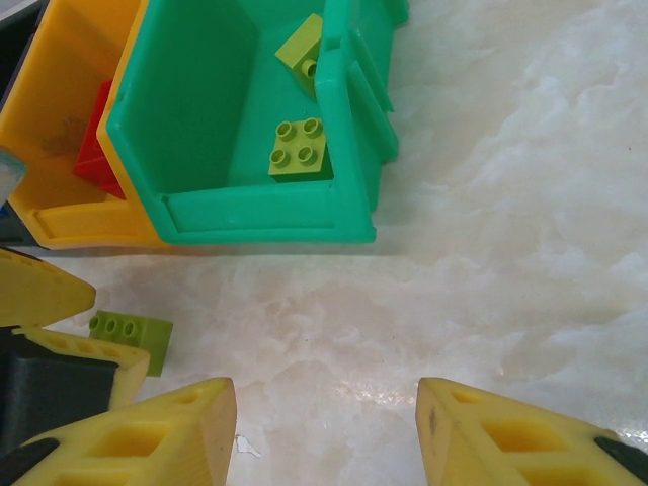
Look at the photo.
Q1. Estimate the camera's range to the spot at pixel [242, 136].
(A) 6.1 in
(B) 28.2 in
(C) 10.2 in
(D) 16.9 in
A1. (C) 10.2 in

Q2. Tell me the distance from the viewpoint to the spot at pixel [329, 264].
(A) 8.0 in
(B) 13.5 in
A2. (A) 8.0 in

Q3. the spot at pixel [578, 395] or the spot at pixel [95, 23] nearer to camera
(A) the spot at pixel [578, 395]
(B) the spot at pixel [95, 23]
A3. (A) the spot at pixel [578, 395]

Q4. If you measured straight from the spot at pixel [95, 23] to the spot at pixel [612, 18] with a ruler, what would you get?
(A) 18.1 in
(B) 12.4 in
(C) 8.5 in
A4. (B) 12.4 in

